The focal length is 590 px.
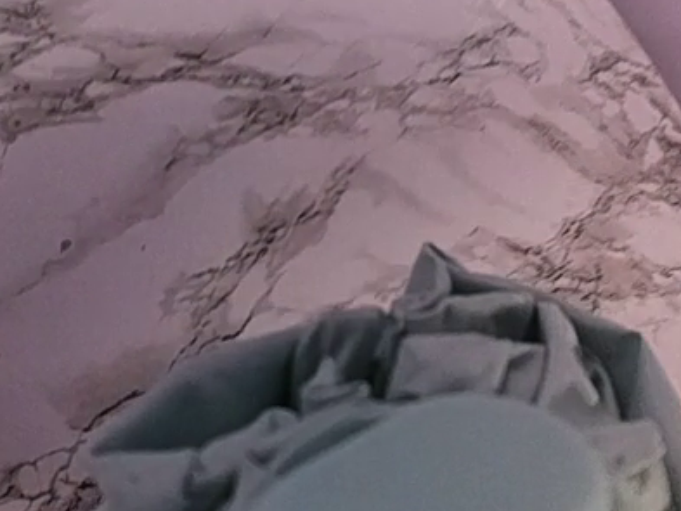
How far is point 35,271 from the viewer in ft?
0.716

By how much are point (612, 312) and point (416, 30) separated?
8.58 inches

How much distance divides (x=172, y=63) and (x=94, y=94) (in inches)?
1.78

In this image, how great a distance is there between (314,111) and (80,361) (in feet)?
0.566

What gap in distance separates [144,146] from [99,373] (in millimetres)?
107

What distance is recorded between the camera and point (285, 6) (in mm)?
330

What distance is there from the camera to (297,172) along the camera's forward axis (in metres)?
0.284

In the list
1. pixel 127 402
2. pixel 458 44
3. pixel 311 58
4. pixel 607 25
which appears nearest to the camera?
pixel 127 402

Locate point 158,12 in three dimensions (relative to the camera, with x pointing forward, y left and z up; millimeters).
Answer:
(295, 100, 135)

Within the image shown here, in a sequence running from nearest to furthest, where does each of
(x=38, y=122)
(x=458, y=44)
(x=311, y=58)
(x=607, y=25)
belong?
(x=38, y=122) < (x=311, y=58) < (x=458, y=44) < (x=607, y=25)

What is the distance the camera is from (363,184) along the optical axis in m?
0.295

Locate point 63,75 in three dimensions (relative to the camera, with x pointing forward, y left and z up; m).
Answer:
(0.258, 0.136, 0.090)

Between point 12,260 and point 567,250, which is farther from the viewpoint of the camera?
point 567,250

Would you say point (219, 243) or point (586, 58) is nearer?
point (219, 243)

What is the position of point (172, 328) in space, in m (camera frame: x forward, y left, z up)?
(0.231, 0.069, -0.029)

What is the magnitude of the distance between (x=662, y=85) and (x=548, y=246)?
0.280 meters

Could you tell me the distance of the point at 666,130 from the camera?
17.44 inches

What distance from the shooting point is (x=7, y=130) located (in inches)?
9.32

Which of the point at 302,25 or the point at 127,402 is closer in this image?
the point at 127,402

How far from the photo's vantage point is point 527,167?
0.348 m

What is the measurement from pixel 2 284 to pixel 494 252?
242 mm

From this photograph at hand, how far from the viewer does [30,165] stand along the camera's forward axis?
235 millimetres

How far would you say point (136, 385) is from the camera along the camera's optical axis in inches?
8.50
